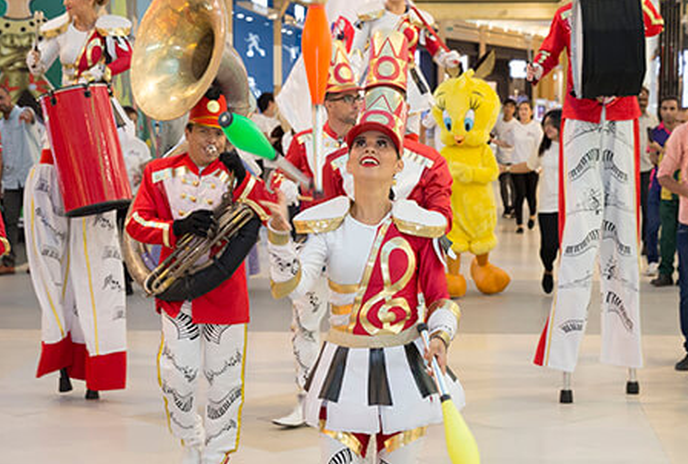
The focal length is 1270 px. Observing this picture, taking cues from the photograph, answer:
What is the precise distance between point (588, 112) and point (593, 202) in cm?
49

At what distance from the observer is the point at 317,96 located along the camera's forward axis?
227 inches

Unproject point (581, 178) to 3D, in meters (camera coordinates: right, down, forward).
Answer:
(1.30, -0.29, 6.94)

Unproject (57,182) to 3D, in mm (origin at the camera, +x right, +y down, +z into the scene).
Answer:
(-1545, -268, 6939)

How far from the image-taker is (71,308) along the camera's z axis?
719 centimetres

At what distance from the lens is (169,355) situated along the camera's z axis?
5.57 m

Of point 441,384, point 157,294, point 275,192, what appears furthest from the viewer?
point 157,294

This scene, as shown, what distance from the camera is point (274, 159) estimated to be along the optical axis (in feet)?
20.3

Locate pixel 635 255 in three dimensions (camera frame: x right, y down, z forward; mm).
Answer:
(1623, 132, 7036)

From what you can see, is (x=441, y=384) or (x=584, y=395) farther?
(x=584, y=395)

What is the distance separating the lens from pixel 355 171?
382 centimetres

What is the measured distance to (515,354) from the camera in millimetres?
8466

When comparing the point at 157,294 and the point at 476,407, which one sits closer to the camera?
the point at 157,294

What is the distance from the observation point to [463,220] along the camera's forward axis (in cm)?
1086

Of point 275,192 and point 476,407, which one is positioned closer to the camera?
point 275,192

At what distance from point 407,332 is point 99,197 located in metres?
2.94

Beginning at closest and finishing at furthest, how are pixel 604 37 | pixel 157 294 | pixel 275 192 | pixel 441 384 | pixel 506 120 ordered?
pixel 441 384, pixel 275 192, pixel 157 294, pixel 604 37, pixel 506 120

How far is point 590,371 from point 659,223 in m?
5.31

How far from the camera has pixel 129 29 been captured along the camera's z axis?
22.3 feet

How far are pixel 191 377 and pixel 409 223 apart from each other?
2115 mm

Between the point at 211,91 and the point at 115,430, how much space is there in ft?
6.76

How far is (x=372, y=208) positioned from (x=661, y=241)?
8.24 meters

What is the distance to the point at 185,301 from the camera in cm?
551
